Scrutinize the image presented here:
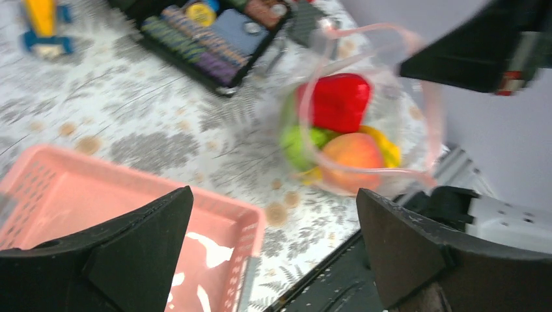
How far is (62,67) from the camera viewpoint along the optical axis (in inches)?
17.41

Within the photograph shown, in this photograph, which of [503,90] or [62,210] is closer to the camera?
[503,90]

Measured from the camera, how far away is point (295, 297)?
0.44 meters

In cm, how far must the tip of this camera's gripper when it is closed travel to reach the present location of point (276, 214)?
34.0

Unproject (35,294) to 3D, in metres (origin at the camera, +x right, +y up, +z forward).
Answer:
(-0.049, -0.027, 0.056)

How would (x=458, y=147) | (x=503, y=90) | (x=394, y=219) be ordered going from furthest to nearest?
1. (x=458, y=147)
2. (x=503, y=90)
3. (x=394, y=219)

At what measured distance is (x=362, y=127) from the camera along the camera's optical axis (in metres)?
0.35

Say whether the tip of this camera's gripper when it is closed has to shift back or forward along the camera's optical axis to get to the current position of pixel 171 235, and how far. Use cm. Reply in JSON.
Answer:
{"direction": "back", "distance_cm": 2.9}

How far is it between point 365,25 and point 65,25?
67.8 cm

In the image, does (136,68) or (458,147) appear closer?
(136,68)

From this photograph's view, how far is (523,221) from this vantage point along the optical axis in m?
0.38

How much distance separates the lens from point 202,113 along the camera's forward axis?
49.9 cm

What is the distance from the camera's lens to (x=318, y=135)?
1.127 feet

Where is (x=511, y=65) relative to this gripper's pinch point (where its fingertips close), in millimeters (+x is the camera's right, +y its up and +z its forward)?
(187, 93, 70)

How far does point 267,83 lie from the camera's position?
57.5cm

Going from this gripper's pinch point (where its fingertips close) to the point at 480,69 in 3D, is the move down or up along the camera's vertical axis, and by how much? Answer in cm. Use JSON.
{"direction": "up", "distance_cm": 9.6}

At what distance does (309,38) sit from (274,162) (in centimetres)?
31.9

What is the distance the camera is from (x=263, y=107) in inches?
21.64

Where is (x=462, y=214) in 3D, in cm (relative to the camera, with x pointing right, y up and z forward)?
(28.2, -8.4, 42.3)

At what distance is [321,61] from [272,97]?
0.984 feet

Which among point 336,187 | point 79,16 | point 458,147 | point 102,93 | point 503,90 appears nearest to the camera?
point 503,90

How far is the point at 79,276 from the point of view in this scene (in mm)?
65

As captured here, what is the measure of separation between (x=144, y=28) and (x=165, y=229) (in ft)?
1.57

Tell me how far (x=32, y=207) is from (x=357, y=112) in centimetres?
41.3

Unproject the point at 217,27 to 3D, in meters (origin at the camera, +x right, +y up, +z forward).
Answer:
(-0.117, 0.258, 0.547)

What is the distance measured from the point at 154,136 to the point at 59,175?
0.14 m

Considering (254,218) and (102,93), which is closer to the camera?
(254,218)
